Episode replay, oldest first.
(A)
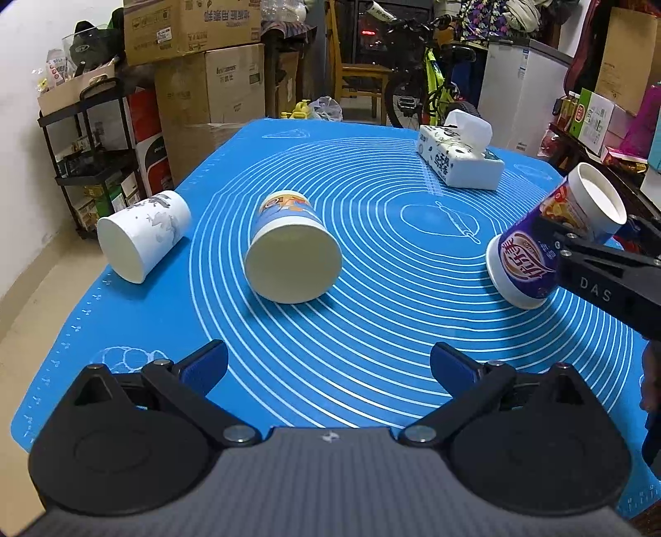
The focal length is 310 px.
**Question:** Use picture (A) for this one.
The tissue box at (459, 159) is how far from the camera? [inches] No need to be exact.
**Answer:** about 14 inches

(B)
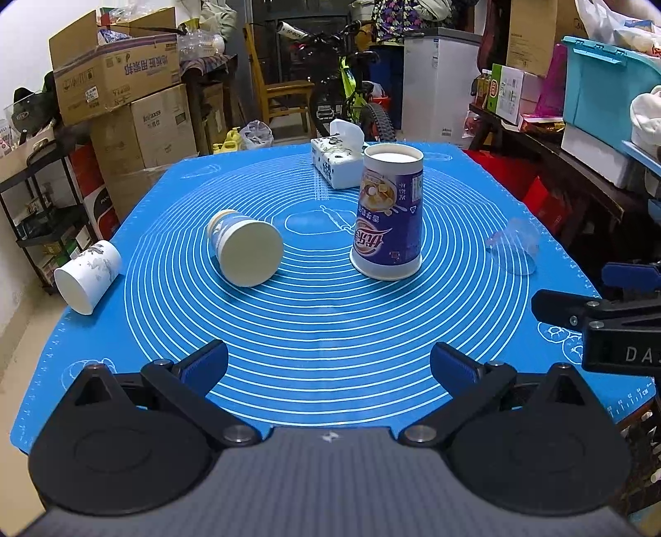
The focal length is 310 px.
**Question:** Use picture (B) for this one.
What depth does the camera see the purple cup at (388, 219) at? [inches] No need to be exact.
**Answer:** about 11 inches

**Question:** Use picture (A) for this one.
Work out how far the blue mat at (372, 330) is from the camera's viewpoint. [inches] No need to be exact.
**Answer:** about 9 inches

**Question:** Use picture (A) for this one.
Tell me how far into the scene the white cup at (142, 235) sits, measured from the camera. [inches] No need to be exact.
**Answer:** about 9 inches

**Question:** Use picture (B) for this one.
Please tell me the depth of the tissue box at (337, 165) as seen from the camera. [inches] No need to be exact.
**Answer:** about 18 inches

